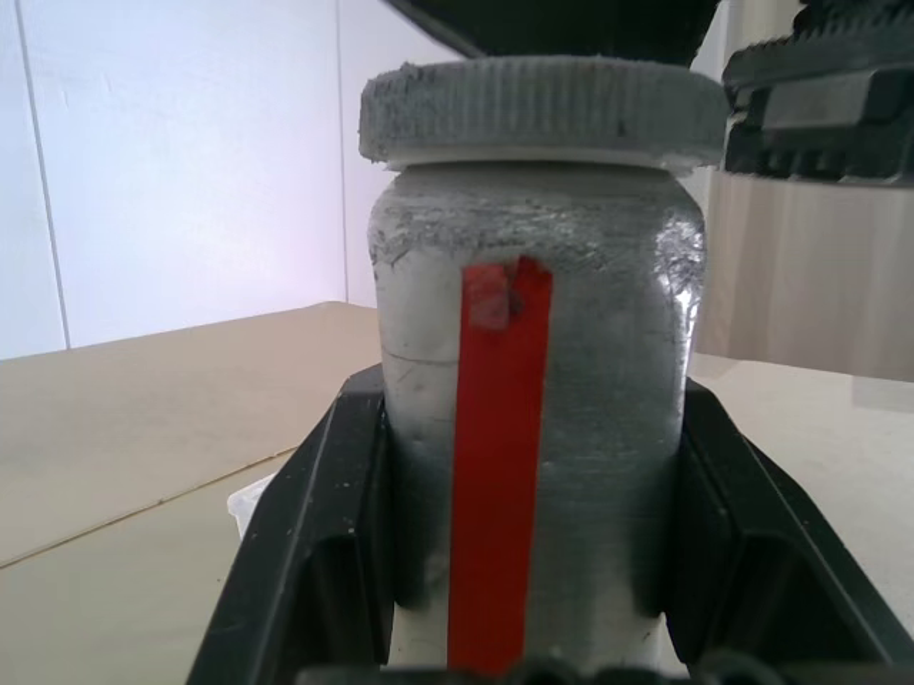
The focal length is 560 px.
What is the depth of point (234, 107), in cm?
72.4
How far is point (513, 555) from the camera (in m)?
0.065
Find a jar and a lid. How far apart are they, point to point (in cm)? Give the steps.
Jar: at (536, 413), depth ~ 6.2 cm
Lid: at (539, 110), depth ~ 5.7 cm
Offset across the image ~ 3.2 cm
Depth offset = 6.2 - 5.7 = 0.5 cm
Total distance = sqrt(offset across the image**2 + depth offset**2) = sqrt(3.2**2 + 0.5**2) = 3.2 cm
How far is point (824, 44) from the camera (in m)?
0.090
